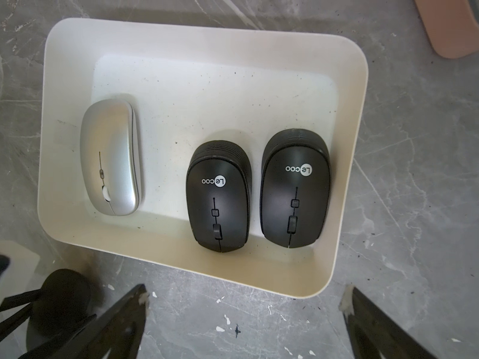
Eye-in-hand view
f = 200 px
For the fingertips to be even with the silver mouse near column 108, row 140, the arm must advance 0.13 metres.
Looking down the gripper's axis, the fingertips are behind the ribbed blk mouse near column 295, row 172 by 0.09 metres.
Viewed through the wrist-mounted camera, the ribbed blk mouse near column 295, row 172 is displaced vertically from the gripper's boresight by 0.02 metres up.
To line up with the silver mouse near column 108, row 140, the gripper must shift left.
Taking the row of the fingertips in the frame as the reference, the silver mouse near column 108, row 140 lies above it.
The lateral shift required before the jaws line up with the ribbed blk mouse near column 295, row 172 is 0.04 metres to the right.
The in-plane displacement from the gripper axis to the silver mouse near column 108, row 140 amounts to 0.14 metres to the left and 0.03 metres up.
